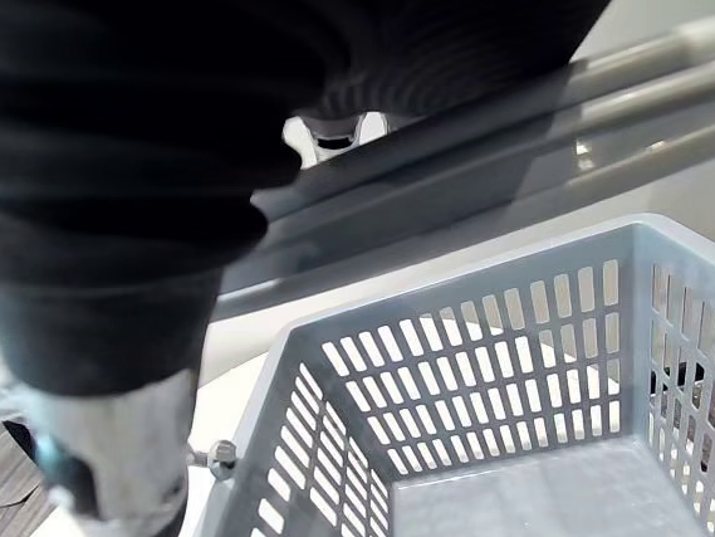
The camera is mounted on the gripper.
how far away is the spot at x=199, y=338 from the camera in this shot Approximately 3.0 inches.
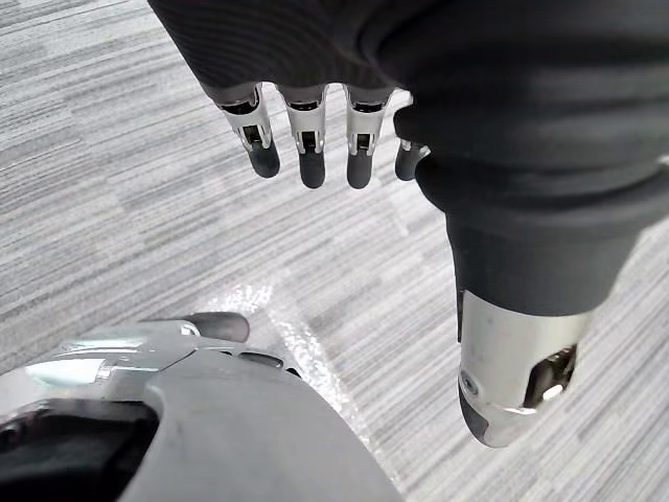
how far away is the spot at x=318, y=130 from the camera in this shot Approximately 6.7 inches.
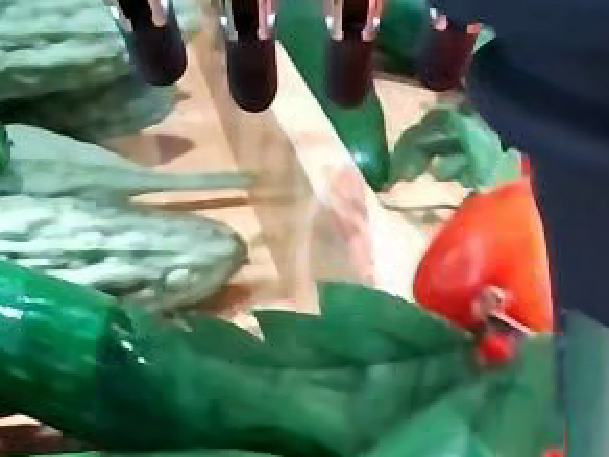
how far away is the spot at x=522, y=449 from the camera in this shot Approximately 3.8 inches.
